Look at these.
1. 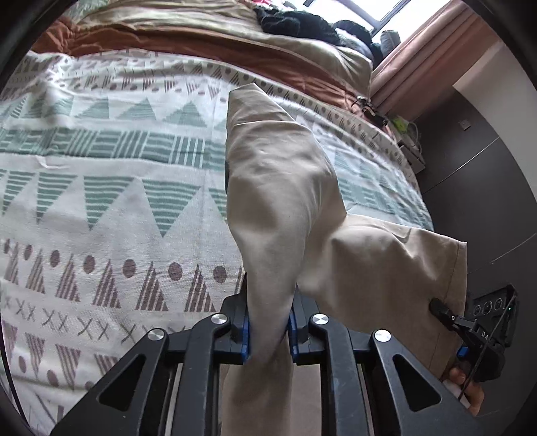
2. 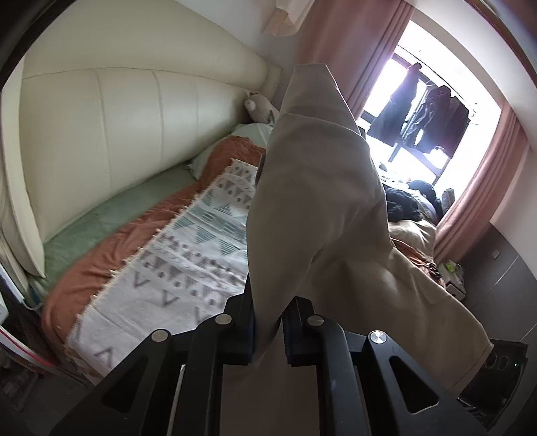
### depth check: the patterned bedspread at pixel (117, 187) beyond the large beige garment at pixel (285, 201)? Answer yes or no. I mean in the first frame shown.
yes

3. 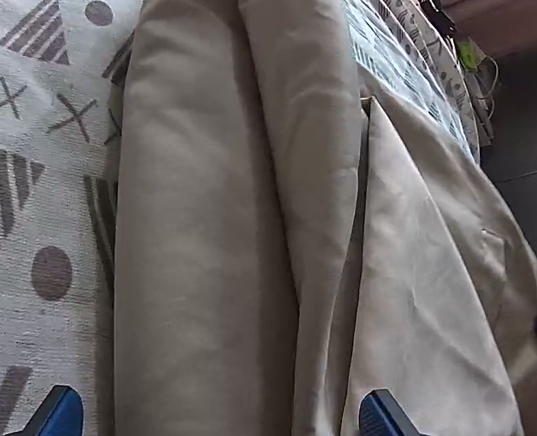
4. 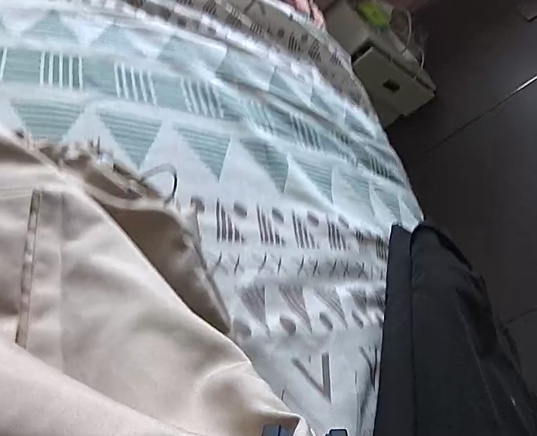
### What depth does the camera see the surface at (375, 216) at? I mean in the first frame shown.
around 37.6 cm

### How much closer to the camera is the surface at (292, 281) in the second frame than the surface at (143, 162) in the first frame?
12.2 cm

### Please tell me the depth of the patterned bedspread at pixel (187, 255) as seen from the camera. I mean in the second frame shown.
around 47.5 cm

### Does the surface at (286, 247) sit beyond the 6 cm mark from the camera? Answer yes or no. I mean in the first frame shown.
yes

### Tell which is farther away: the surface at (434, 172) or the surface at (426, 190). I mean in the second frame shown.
the surface at (434, 172)

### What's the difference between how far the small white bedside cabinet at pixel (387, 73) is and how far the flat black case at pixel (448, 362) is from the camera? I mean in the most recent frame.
around 110.3 cm

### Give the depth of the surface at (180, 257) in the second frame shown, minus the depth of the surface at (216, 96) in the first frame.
14.1 cm

